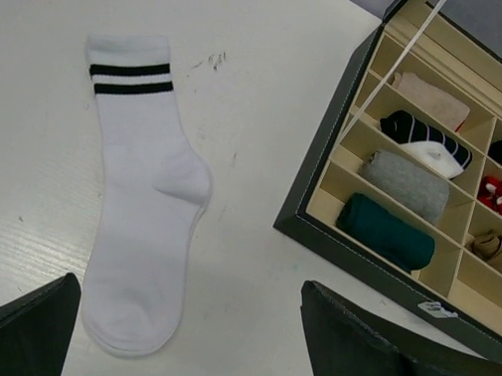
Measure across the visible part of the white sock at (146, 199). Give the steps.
Physical span ≈ 29.2 cm
Edges: (144, 355), (150, 36)
Span in the image = √((150 - 144)² + (355 - 36)²) = 319 px
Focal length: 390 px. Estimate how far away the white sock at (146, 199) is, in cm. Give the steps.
Depth = focal length · physical span / span in the image = 390 · 29.2 / 319 = 35.7 cm
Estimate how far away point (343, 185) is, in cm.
36.7
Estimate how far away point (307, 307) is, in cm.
14.3
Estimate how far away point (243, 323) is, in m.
0.346
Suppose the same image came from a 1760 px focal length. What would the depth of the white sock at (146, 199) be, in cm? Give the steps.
Depth = focal length · physical span / span in the image = 1760 · 29.2 / 319 = 161.1 cm
